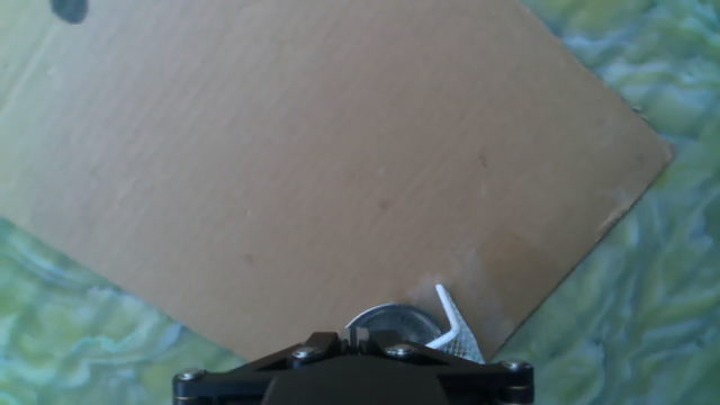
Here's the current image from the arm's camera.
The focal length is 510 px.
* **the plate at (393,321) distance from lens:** 35.1 centimeters
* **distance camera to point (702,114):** 33.9 centimeters
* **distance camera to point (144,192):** 32.0 centimeters
